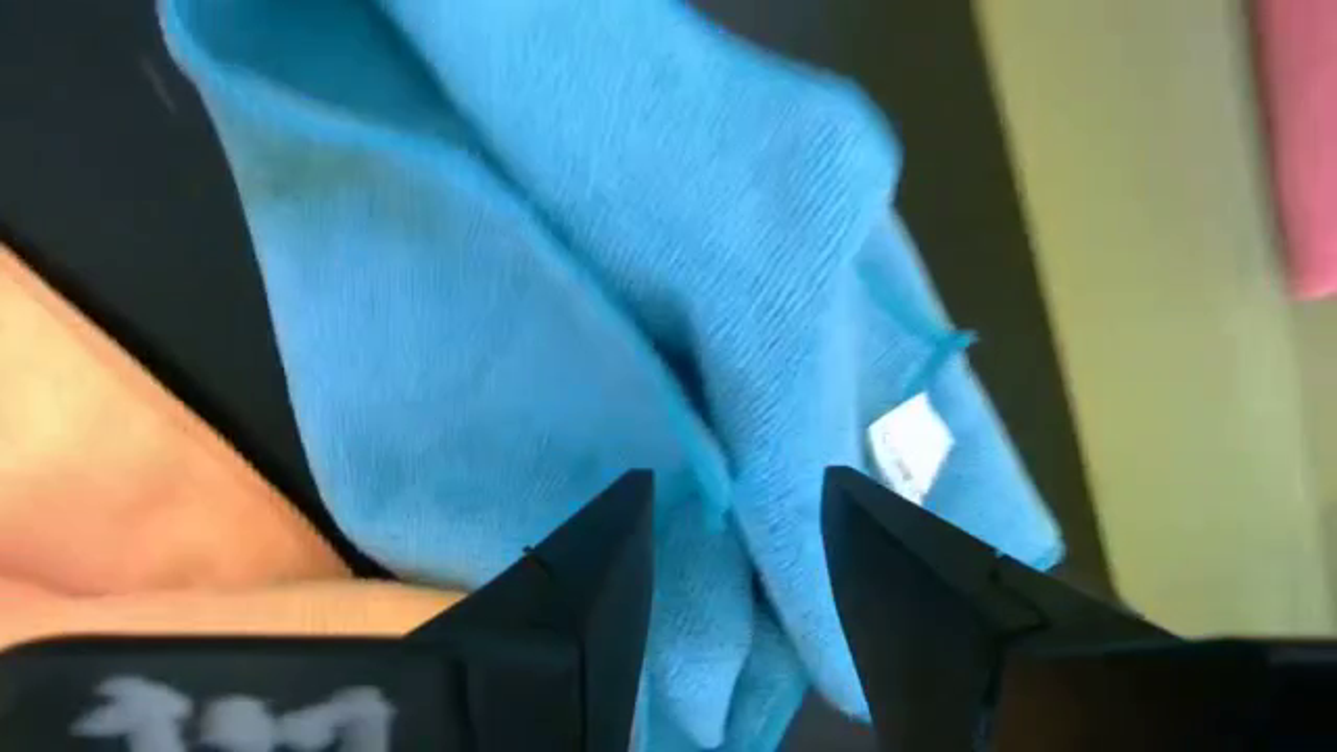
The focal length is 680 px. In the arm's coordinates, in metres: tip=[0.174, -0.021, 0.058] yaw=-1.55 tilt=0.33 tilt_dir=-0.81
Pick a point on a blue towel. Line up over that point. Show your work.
Blue towel: at (523, 314)
Where the gripper would land: (693, 457)
Offset right in the picture ≈ -0.031 m
Offset up in the picture ≈ 0.027 m
Picture right, in the arm's axes = (cos(yaw), sin(yaw)) = (cos(-1.55), sin(-1.55)) = (0.021, -1.000)
Picture up, in the arm's axes = (-sin(yaw), cos(yaw)) = (1.000, 0.021)
Move = offset right × picture right + offset up × picture up = -0.031 × (0.021, -1.000) + 0.027 × (1.000, 0.021) = (0.026, 0.032) m
Target = tip + move = (0.174, -0.021) + (0.026, 0.032) = (0.200, 0.011) m
Length of the move = √(0.026² + 0.032²) = 0.041 m
Lined up to begin with (within 0.02 m)? 0.041 ≥ 0.02, so no
